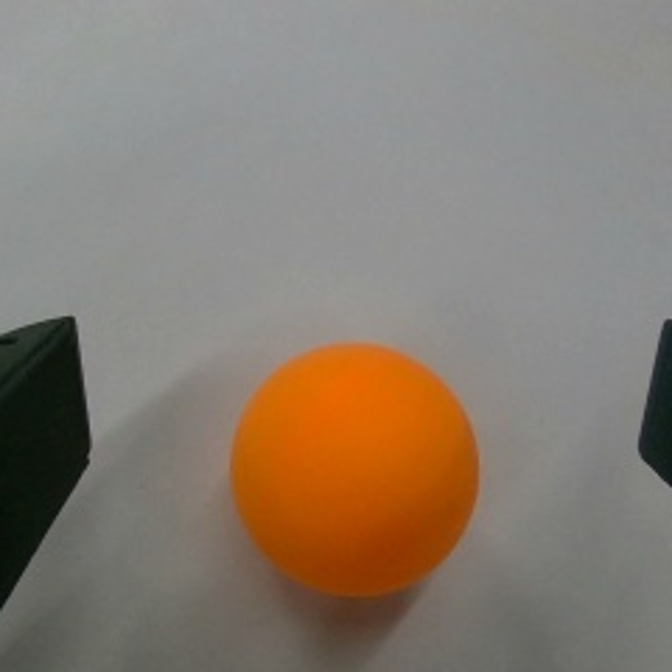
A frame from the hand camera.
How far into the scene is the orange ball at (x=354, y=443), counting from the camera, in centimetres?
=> 8.6 cm
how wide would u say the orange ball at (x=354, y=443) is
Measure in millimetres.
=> 38 mm
